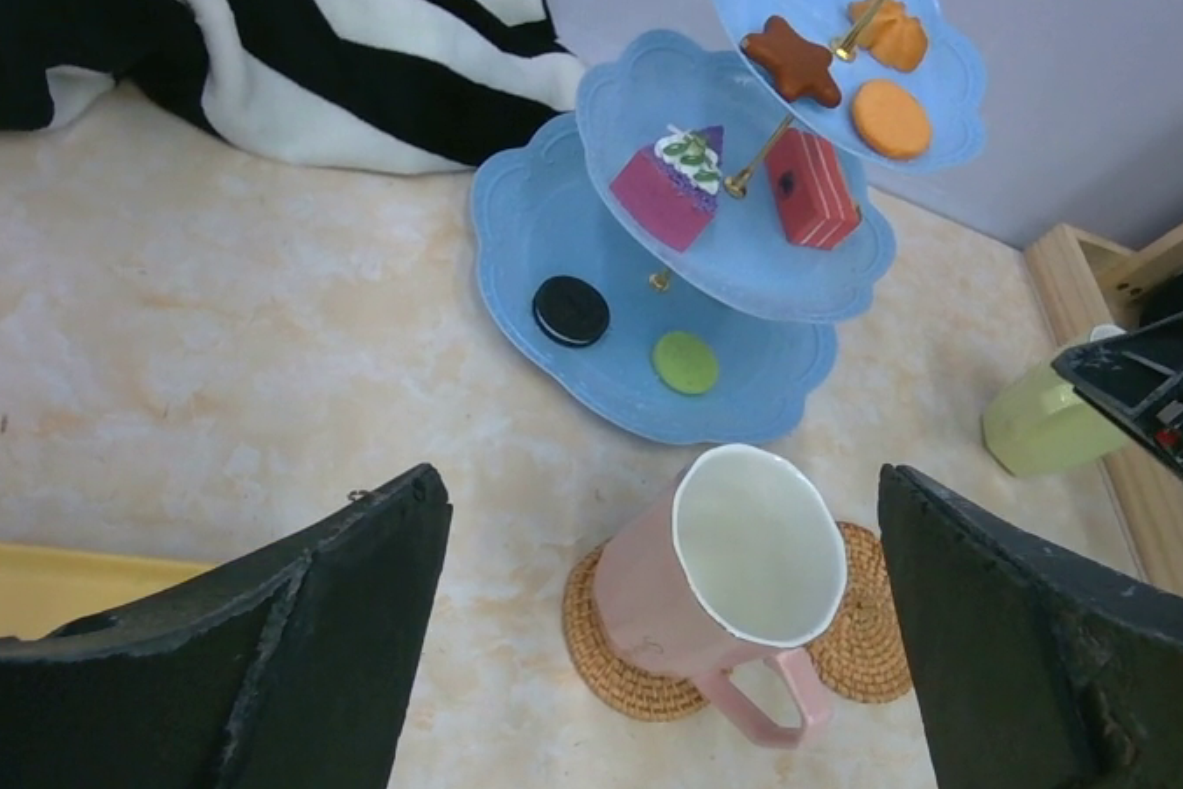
Tell me how wide the black cookie at column 569, row 308 is. (Unit: cm)

4.6 cm

Teleop here, how wide is the green cookie at column 688, row 370 so I can set the jaws? (Unit: cm)

4.4 cm

Depth to the green cookie at column 688, row 370, please. (Unit: cm)

47.6 cm

Of the pink cup and the black cookie at column 569, row 308, which one is farther from the camera?

The black cookie

